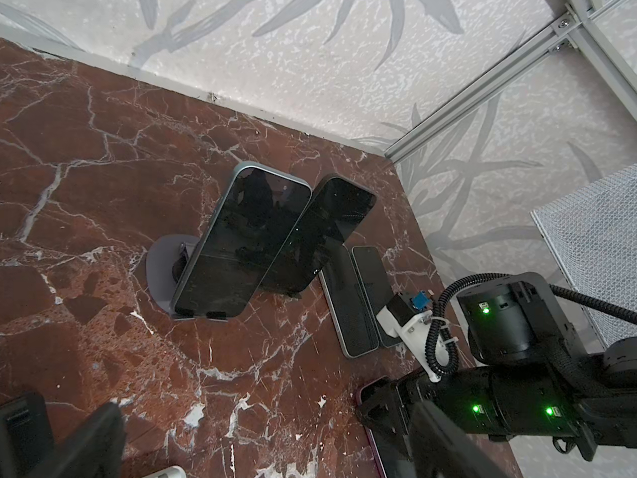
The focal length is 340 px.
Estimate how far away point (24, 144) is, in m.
0.313
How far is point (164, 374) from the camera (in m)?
0.302
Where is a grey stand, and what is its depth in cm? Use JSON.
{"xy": [167, 248], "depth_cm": 35.4}
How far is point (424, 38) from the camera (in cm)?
55.3
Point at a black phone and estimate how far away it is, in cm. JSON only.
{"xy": [264, 200], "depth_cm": 25.9}
